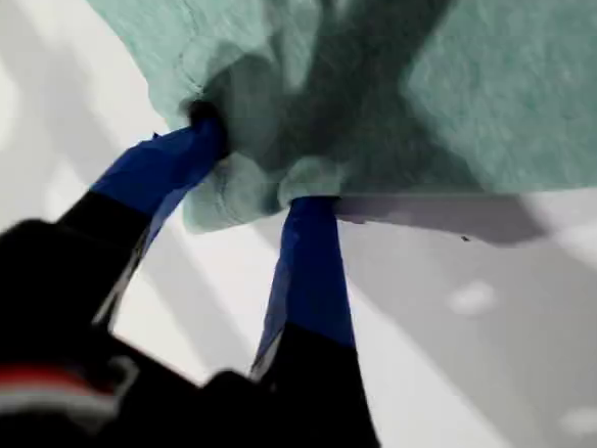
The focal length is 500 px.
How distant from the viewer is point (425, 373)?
154 mm

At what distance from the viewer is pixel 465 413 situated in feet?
0.502

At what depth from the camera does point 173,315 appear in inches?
8.33

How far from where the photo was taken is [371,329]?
6.20 inches

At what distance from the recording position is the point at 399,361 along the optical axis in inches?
6.20

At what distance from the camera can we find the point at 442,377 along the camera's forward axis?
0.152 meters

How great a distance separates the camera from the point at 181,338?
216 millimetres

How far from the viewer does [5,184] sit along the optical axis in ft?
0.806
